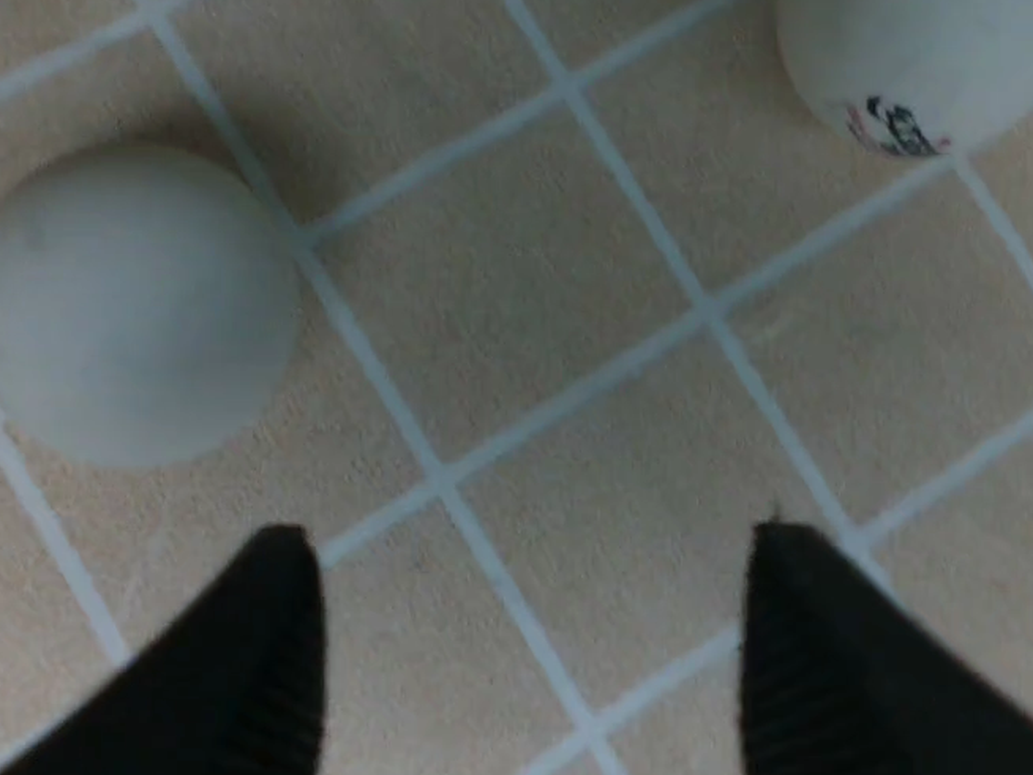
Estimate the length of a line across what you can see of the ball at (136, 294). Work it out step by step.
True span ≈ 3.7 cm
Edge pixels: (66, 455), (196, 159)
Span in pixels = √((196 - 66)² + (455 - 159)²) = 323 px
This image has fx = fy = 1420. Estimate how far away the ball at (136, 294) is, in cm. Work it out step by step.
Distance = focal length · true span / span in pixels = 1420 · 3.7 / 323 = 16.3 cm
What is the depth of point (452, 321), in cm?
19.8
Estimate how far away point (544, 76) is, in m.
0.207
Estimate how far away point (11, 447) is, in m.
0.185
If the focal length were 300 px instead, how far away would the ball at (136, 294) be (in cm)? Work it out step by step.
Distance = focal length · true span / span in pixels = 300 · 3.7 / 323 = 3.4 cm
